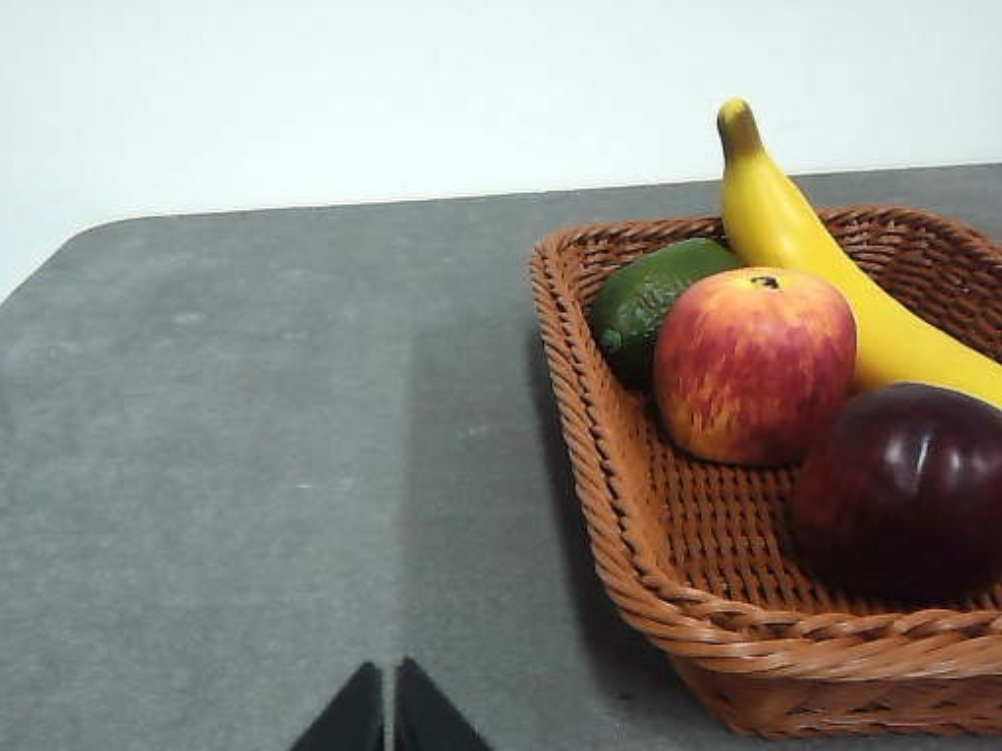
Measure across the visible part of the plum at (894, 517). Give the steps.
Actual size: about 6.4 cm
Edges: (894, 384), (894, 600)
Size in pixels = 600 - 384 = 216 px
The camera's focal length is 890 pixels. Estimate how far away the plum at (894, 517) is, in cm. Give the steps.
Distance = focal length * actual size / size in pixels = 890 * 6.4 / 216 = 26.4 cm
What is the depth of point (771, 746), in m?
0.248
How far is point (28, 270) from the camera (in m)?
0.739
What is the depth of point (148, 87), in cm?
66.7
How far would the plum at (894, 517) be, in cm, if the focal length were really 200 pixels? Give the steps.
Distance = focal length * actual size / size in pixels = 200 * 6.4 / 216 = 5.9 cm
